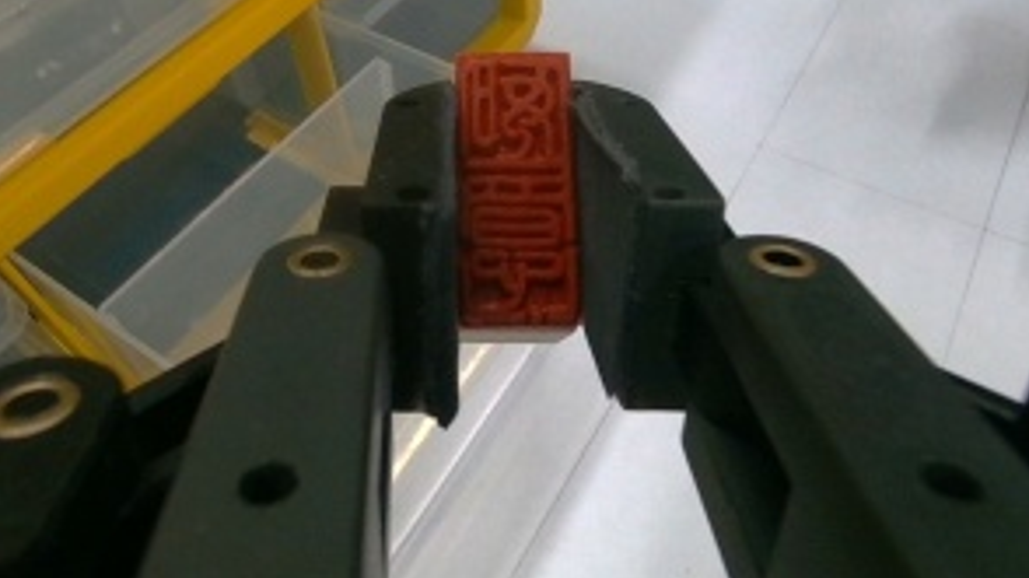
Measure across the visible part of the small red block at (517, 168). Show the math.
Physical size ≈ 4.0 cm
Edge pixels: (516, 53), (520, 326)
Size in pixels = √((520 - 516)² + (326 - 53)²) = 273 px
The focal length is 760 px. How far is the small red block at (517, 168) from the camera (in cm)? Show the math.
Depth = focal length · physical size / size in pixels = 760 · 4.0 / 273 = 11.1 cm
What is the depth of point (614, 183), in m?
0.091
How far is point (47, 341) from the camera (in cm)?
21.5
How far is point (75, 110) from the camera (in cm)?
19.5
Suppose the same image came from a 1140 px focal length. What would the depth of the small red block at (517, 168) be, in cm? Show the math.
Depth = focal length · physical size / size in pixels = 1140 · 4.0 / 273 = 16.7 cm
